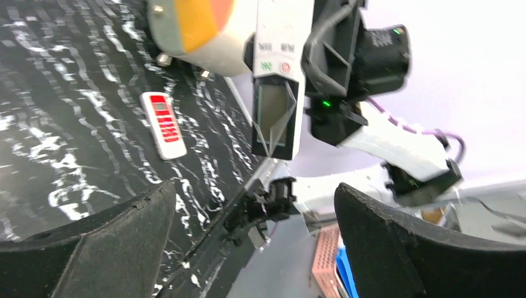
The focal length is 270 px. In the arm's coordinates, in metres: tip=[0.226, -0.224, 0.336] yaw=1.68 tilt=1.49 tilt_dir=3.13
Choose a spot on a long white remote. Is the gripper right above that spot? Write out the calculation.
Long white remote: at (156, 102)
Spot straight below the gripper: (26, 249)
Gap right in the picture ~ 0.098 m
Gap up in the picture ~ 0.287 m
Picture right, in the arm's axes = (cos(yaw), sin(yaw)) = (cos(1.68), sin(1.68)) = (-0.109, 0.994)
Picture up, in the arm's axes = (-sin(yaw), cos(yaw)) = (-0.994, -0.109)
Move = gap right * picture right + gap up * picture up = 0.098 * (-0.109, 0.994) + 0.287 * (-0.994, -0.109) = (-0.296, 0.066) m
Goal = tip + move = (0.226, -0.224) + (-0.296, 0.066) = (-0.070, -0.158) m
Length of the move = sqrt((-0.296)**2 + 0.066**2) = 0.303 m
Lined up (within 0.02 m)? 0.303 >= 0.02, so no
